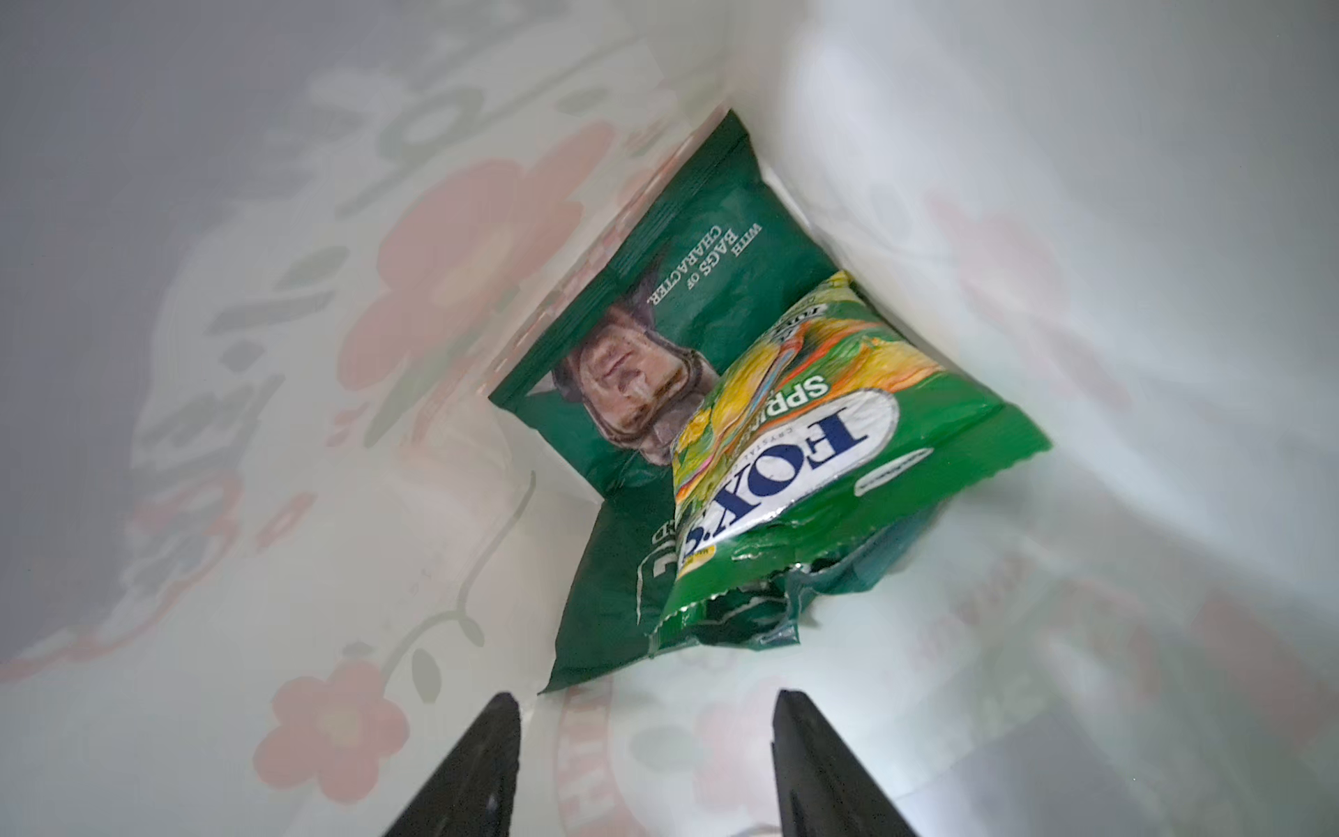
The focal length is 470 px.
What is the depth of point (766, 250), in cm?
21.4
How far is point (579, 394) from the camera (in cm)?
26.6
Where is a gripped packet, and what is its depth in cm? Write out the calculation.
Position in the image: (718, 263)
Opposite edges: (561, 455), (776, 198)
Size in the image = √((776 − 561)² + (455 − 198)²) = 335 px
Actual size ≈ 17.2 cm
Distance from the camera = focal length × actual size ÷ size in the image = 470 × 17.2 ÷ 335 = 24.1 cm
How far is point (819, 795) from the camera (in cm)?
6.8
